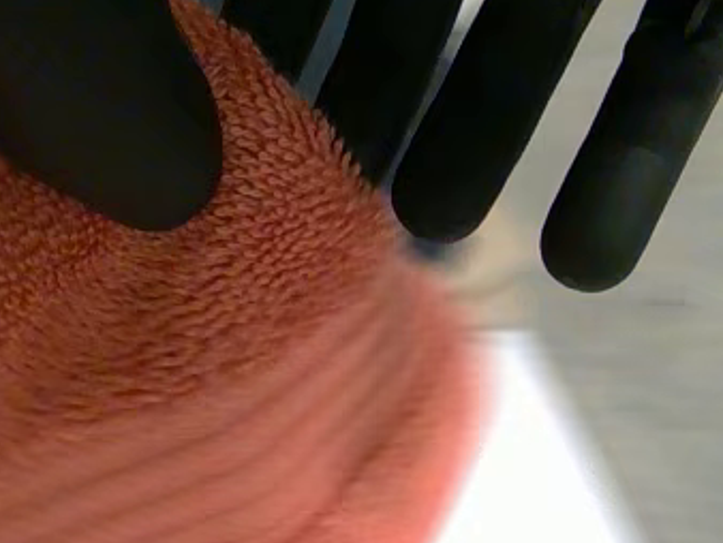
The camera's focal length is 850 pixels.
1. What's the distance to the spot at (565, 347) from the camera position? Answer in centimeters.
~63.5 centimeters
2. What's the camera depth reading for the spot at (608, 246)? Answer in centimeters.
~12.4 centimeters
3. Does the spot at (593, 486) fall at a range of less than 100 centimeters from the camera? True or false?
True
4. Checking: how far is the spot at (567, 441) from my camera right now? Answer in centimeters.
~57.5 centimeters
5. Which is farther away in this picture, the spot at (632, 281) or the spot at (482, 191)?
The spot at (632, 281)
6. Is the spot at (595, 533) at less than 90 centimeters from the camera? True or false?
True
